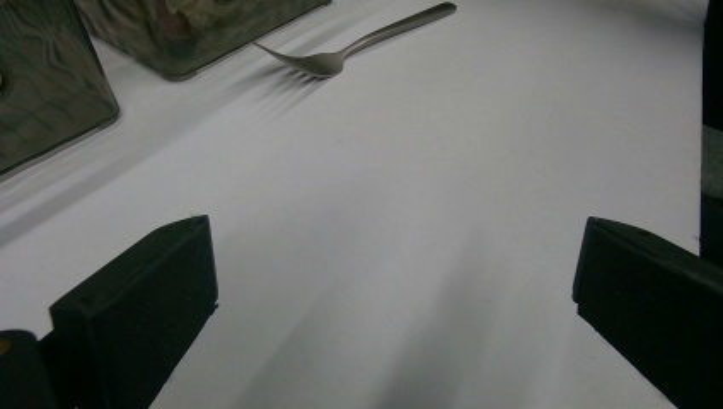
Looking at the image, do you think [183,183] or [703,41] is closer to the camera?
[183,183]

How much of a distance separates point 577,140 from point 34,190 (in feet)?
0.885

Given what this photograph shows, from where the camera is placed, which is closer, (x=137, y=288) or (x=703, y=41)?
(x=137, y=288)

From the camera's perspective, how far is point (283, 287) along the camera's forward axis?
138 millimetres

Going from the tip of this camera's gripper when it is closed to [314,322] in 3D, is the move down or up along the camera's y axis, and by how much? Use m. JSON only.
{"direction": "down", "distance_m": 0.035}

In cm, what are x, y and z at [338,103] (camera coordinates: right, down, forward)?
(-1.3, -5.7, 20.9)

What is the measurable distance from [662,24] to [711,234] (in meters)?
0.254

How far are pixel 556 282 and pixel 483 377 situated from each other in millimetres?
55

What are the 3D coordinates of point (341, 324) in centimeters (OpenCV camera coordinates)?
(-0.7, 4.3, 13.2)

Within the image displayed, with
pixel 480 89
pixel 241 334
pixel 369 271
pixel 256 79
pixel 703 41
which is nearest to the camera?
pixel 241 334

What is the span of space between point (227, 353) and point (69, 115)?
128mm

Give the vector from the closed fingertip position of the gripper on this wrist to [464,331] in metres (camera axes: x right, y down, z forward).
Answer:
(0.028, 0.039, 0.022)

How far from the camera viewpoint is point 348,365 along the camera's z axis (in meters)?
0.124

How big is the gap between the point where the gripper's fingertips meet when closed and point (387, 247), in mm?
42

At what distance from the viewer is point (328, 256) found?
0.148 m

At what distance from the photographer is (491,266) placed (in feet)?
0.507

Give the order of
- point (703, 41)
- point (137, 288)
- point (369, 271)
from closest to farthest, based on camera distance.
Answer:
1. point (137, 288)
2. point (369, 271)
3. point (703, 41)

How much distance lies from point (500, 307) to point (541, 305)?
1.7cm

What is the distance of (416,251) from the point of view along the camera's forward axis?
0.155 m

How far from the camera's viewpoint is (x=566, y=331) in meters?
0.141

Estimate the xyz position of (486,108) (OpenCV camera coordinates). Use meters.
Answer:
(0.076, -0.058, 0.224)

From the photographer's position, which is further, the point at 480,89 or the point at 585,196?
the point at 480,89

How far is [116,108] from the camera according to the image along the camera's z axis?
0.179m

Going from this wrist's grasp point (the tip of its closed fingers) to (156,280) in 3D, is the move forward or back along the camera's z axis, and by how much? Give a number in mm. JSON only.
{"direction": "back", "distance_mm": 46}

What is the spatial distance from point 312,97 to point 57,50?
112mm

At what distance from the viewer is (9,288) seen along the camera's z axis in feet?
0.411

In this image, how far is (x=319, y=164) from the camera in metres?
0.178
